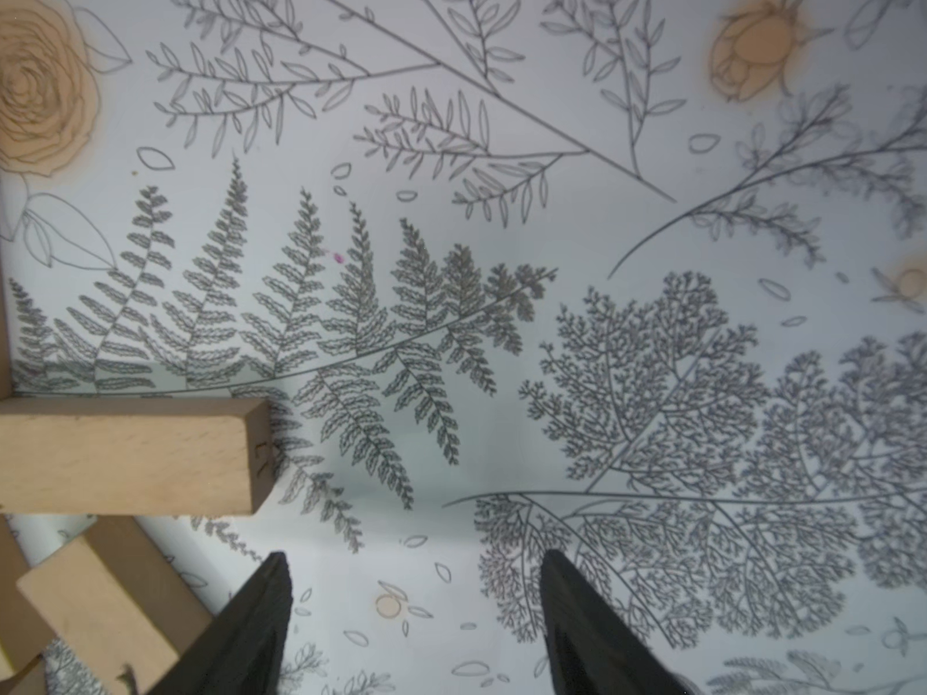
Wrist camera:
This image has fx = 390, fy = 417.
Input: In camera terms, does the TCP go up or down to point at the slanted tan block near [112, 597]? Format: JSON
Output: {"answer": "down"}
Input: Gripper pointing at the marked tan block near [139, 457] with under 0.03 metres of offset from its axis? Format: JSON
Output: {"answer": false}
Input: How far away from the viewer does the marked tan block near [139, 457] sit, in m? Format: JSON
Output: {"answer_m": 0.094}
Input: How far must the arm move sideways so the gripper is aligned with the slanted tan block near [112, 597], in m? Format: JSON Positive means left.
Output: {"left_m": 0.080}
